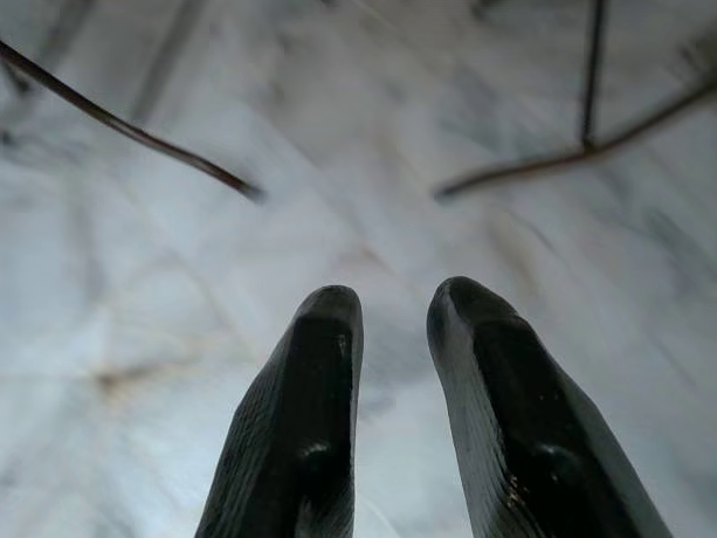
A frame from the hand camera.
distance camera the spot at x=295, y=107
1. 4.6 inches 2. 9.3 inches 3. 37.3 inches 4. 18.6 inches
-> 3
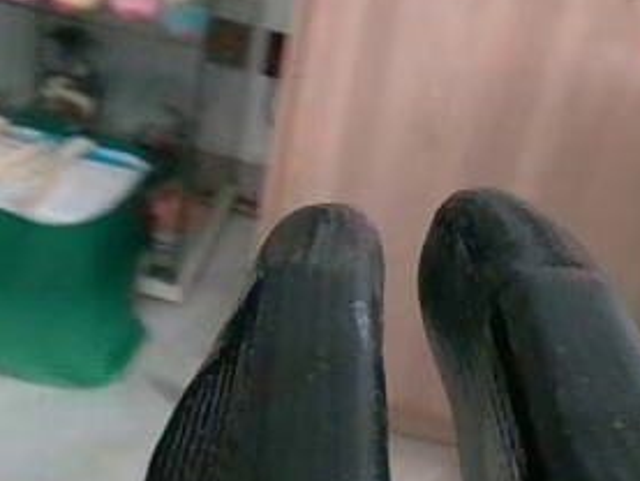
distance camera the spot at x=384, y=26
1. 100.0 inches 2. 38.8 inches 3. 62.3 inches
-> 2
